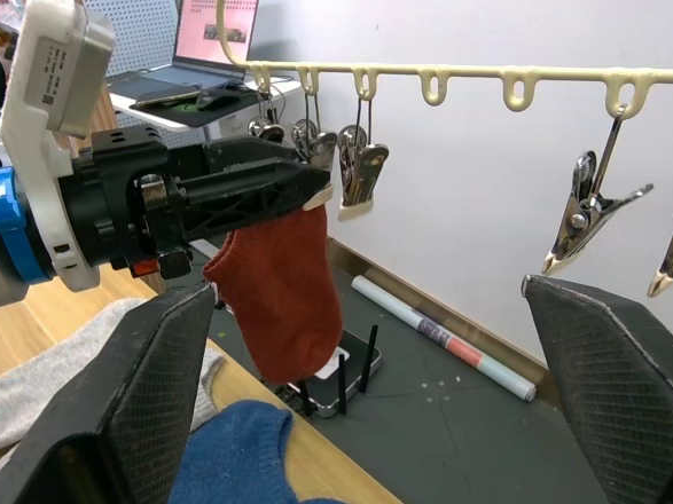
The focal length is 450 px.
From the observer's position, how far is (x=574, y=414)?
3.40 inches

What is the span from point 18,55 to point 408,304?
121.7 centimetres

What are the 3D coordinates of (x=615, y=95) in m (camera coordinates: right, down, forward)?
(0.094, -0.053, 0.148)

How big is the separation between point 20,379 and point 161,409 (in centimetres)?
39.2

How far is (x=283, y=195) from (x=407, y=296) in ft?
3.709

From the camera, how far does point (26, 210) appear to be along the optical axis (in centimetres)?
16.6

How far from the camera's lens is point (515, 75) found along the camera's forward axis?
0.530 feet

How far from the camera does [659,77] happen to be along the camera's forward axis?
0.455 feet

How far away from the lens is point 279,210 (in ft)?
0.663

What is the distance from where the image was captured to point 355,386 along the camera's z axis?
1027 millimetres

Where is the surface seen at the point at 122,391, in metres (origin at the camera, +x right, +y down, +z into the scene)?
(-0.030, 0.020, 0.062)

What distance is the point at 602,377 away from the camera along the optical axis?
77mm

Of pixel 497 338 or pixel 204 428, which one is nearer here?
pixel 204 428

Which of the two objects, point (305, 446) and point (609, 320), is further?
point (305, 446)

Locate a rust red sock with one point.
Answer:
(281,293)

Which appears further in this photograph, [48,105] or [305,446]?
[305,446]

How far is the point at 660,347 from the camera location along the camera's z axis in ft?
0.224

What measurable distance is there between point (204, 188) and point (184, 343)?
0.365ft
